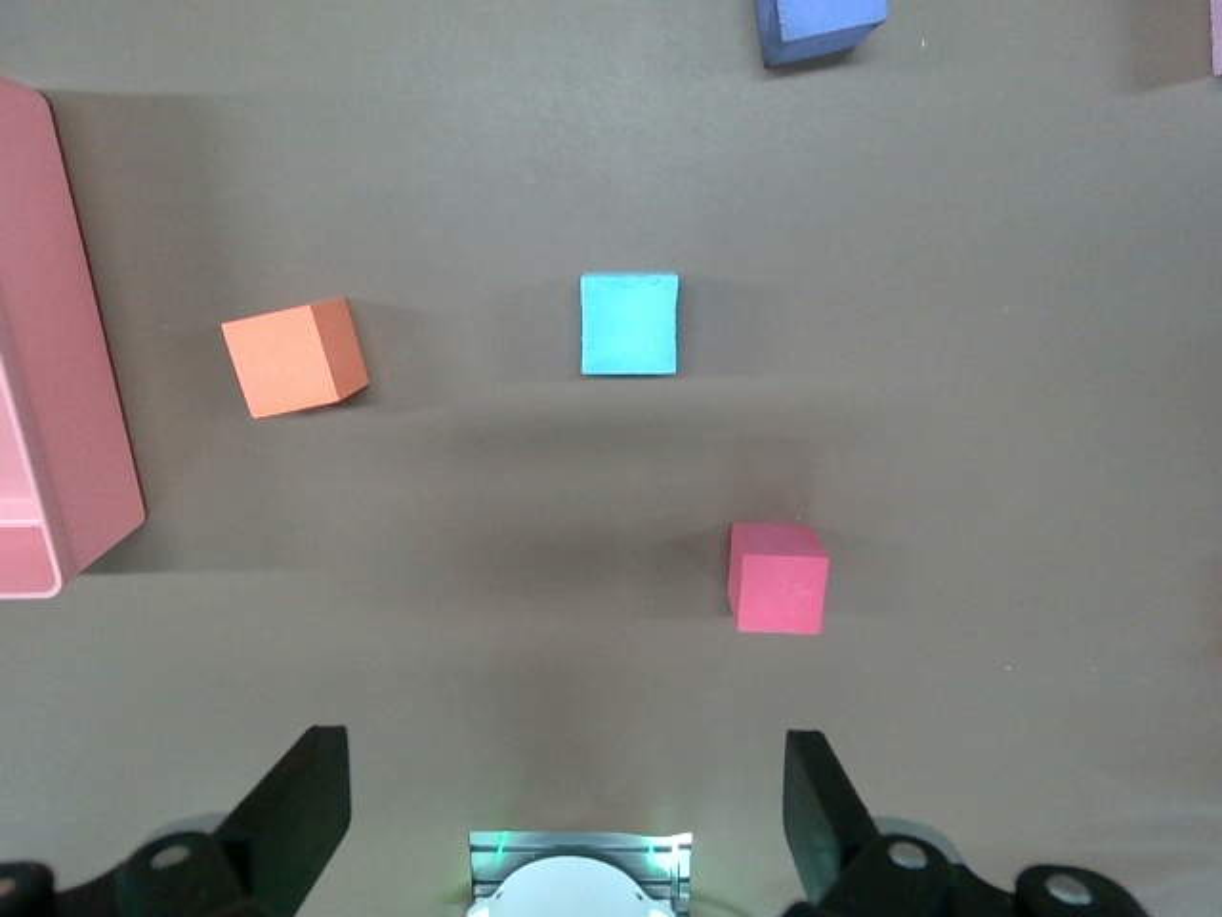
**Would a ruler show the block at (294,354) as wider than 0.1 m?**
no

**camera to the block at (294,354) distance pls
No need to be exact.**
0.46 m

